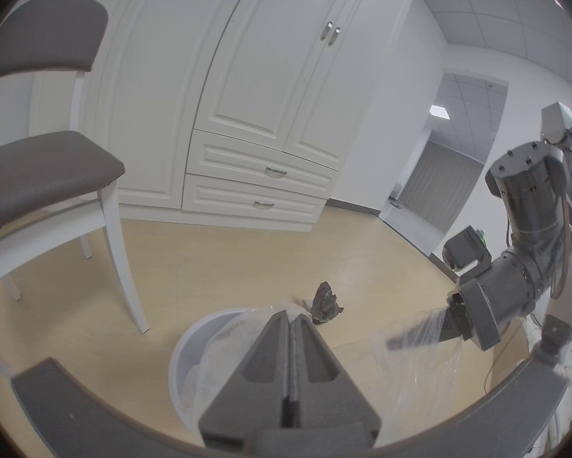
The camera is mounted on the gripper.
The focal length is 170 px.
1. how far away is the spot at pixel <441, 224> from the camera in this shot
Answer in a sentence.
Along the camera's viewing axis, the spot at pixel <441, 224> is 4.211 metres out.
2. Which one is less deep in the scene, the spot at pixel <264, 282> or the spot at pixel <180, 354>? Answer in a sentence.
Of the spot at pixel <264, 282> and the spot at pixel <180, 354>, the camera is closer to the spot at pixel <180, 354>.
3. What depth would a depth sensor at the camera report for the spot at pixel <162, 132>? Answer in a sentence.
From the viewpoint of this photo, the spot at pixel <162, 132> is 0.517 metres away.
